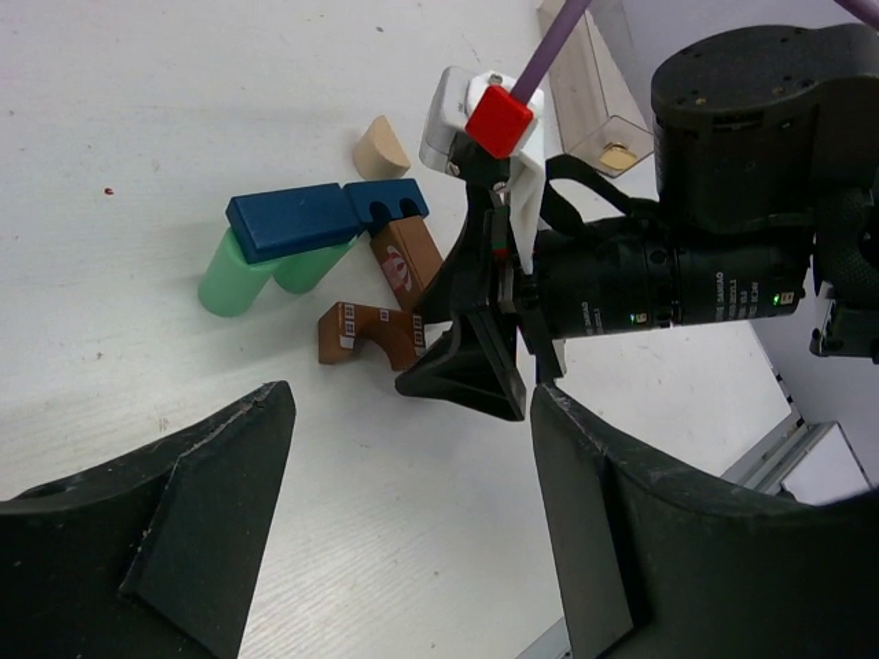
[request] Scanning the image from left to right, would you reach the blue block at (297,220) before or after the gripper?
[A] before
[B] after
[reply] [A] before
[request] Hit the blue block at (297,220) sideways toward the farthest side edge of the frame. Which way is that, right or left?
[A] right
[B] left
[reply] [A] right
